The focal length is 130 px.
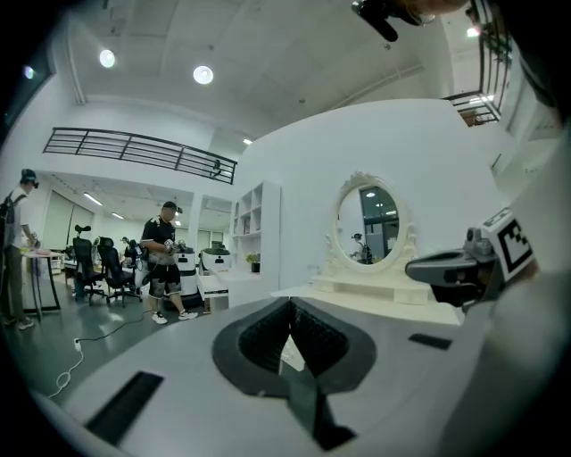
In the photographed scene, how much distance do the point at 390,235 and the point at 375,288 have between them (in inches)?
13.59

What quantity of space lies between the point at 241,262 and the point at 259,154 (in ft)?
6.888

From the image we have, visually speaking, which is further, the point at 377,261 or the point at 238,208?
the point at 238,208

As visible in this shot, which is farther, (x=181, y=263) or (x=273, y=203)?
(x=181, y=263)

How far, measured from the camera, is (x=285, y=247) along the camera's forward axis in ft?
4.887

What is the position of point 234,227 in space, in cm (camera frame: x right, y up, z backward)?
(-90.7, 3.7, -220.1)

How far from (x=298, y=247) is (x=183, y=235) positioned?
448.9 centimetres

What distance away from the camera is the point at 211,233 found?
4.840 m

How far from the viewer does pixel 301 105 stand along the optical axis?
11.488 feet

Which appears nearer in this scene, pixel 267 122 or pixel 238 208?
pixel 238 208

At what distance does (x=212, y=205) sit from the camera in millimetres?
3788

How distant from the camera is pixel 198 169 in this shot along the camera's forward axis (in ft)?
9.710

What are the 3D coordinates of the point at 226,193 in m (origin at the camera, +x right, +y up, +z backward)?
(-1.677, 0.992, -3.432)

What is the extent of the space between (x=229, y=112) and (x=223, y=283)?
15.907 feet

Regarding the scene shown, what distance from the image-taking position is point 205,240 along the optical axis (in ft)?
15.279

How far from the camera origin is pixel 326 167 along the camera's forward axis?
1164mm

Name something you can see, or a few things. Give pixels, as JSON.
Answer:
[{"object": "person", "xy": [164, 260]}]

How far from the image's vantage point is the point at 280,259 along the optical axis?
1.543 metres
